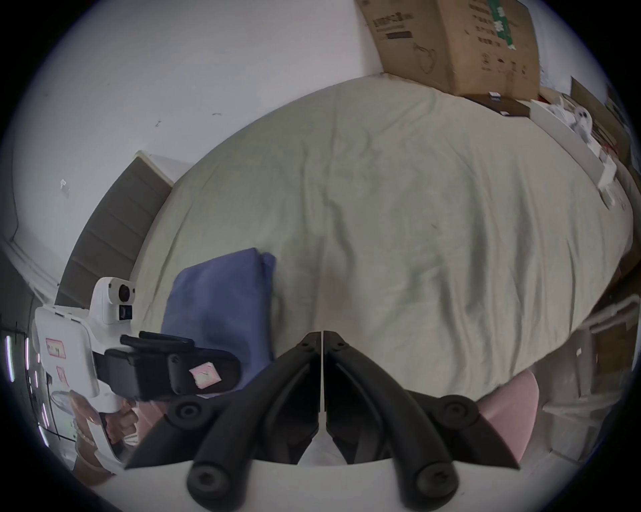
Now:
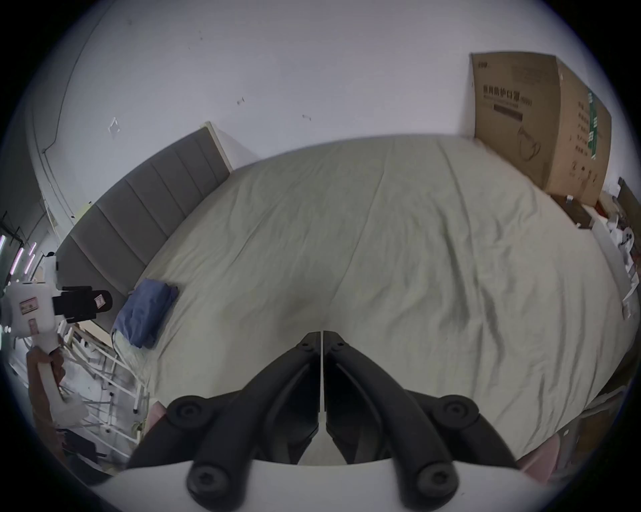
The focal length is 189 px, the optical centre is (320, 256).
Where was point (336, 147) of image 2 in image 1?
[247, 130]
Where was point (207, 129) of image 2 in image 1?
[140, 158]
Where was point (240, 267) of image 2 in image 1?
[173, 259]
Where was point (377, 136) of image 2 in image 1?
[285, 104]
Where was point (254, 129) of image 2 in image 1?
[179, 141]
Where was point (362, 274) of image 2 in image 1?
[236, 230]
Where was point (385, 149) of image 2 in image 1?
[286, 114]
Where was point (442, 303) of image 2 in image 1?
[291, 230]
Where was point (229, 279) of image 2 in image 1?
[168, 271]
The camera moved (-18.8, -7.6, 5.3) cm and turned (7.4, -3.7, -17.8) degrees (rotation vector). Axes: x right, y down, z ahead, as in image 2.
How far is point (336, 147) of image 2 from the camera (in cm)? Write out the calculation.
Match in image 1: (247, 130)
Lens distortion: too large to triangulate
Estimated depth ≈ 79.7 cm
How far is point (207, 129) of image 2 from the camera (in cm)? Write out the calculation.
Match in image 1: (140, 158)
Lens distortion: too large to triangulate
Estimated depth ≈ 83.8 cm
